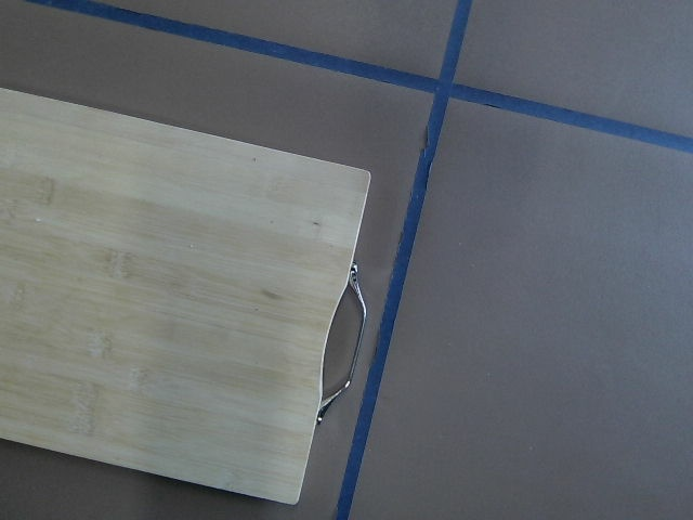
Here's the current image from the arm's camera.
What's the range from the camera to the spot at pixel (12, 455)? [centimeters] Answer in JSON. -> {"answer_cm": 36.7}
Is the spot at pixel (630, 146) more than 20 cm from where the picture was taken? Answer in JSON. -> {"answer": true}
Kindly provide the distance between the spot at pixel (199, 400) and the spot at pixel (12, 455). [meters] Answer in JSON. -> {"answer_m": 0.149}
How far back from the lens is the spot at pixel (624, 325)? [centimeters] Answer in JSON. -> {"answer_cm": 36.5}
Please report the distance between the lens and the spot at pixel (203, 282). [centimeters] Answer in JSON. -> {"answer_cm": 35.4}
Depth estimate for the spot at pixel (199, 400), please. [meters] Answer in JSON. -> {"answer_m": 0.356}
